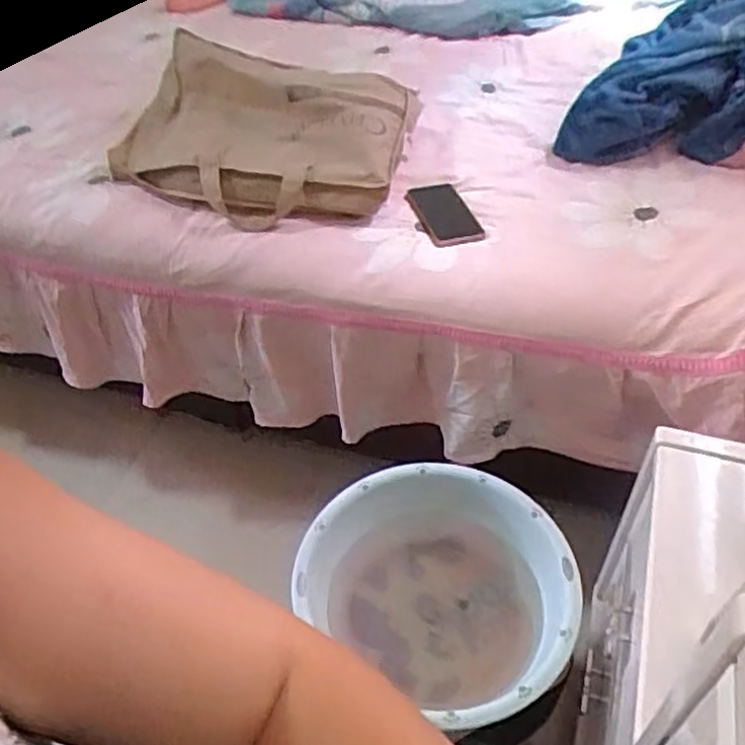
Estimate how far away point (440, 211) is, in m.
1.08
